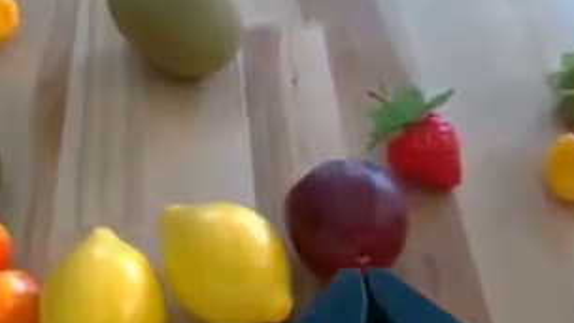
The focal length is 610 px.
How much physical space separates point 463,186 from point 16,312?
189mm

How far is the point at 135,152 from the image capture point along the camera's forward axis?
28.6 cm

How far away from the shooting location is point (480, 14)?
33.8cm

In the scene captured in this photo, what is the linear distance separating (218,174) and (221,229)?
0.205 ft

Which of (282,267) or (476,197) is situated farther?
(476,197)

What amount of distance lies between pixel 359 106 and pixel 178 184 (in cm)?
9.5

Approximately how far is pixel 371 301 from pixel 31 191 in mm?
224

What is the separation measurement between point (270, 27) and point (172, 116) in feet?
0.253

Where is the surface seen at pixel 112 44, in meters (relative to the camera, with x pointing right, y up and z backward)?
(-0.092, 0.061, -0.328)

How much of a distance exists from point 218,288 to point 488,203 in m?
0.127

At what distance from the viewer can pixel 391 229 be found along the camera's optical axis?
0.224 metres

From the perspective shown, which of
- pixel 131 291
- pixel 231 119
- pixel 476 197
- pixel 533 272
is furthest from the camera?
pixel 231 119

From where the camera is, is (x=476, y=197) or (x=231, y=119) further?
(x=231, y=119)

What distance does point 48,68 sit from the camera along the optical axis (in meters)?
0.318

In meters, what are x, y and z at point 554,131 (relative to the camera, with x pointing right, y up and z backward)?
(0.128, 0.014, -0.289)

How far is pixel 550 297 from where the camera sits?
0.240m

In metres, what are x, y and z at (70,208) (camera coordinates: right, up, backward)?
(-0.094, -0.021, -0.269)

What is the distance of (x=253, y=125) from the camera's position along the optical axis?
29.4 centimetres

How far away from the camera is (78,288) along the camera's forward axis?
0.689ft

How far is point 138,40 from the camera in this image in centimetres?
29.7

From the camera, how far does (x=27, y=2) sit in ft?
1.144

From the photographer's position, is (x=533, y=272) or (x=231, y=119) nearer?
(x=533, y=272)

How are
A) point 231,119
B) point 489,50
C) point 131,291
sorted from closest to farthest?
point 131,291
point 231,119
point 489,50
